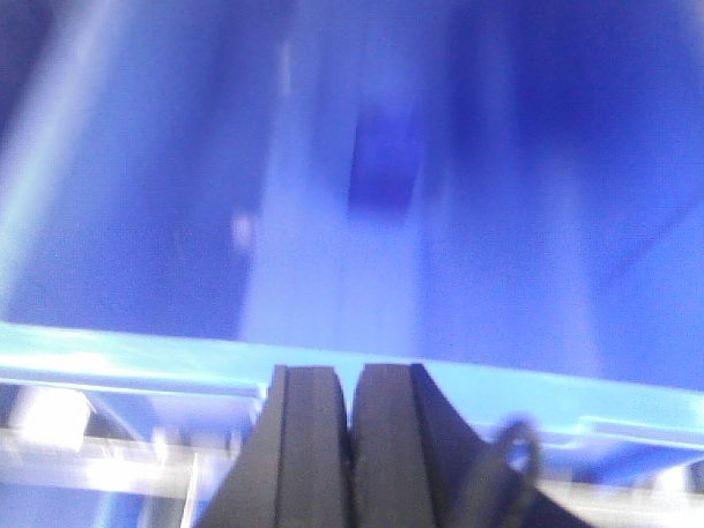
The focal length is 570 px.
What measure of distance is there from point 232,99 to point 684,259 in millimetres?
367

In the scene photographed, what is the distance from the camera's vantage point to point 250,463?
0.273 ft

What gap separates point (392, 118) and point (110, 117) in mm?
182

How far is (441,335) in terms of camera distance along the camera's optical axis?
396 millimetres

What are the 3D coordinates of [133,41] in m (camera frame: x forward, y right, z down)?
(0.310, -0.119, -0.122)

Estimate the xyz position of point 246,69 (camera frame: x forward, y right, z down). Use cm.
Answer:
(51.9, -9.6, -17.8)

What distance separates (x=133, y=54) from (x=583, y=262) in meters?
0.336

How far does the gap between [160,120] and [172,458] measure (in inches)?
8.01

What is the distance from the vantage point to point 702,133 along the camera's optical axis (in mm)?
319

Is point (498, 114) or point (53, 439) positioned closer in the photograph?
point (53, 439)

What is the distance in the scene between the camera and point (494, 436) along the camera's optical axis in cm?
20.0

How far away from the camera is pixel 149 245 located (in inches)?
14.05

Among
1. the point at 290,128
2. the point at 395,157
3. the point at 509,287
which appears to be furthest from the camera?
the point at 290,128

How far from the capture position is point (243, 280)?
404 mm

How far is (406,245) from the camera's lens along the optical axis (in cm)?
43.1

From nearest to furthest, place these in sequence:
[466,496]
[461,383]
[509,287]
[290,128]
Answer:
[466,496] → [461,383] → [509,287] → [290,128]

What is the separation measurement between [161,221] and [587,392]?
0.278 metres

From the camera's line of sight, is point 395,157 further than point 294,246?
No

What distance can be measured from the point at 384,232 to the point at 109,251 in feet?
0.671

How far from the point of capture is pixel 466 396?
0.208 meters

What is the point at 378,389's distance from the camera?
0.324ft

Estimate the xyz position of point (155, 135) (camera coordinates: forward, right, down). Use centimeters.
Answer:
(35.3, -12.2, -8.0)

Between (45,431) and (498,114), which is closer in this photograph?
(45,431)
